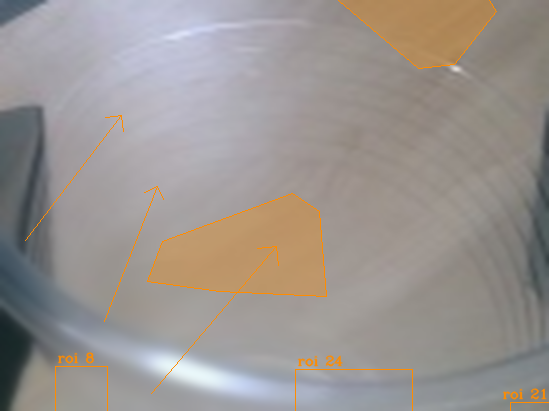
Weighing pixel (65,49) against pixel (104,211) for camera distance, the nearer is pixel (65,49).
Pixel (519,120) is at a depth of 4.9 inches.
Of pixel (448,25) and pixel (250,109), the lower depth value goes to pixel (448,25).
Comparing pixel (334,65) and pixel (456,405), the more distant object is pixel (334,65).
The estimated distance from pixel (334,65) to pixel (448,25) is 0.9 inches.
